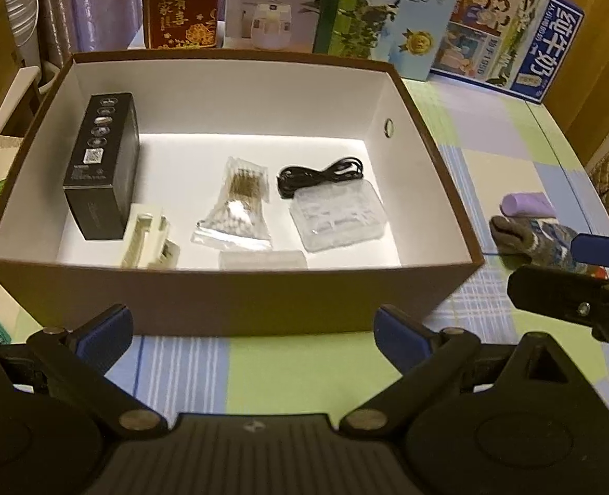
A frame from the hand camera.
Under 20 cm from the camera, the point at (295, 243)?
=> no
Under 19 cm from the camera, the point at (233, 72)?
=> no
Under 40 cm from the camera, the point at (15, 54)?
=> no
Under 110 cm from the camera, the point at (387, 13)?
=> yes
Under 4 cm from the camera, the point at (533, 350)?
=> no
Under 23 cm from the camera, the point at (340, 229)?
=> no
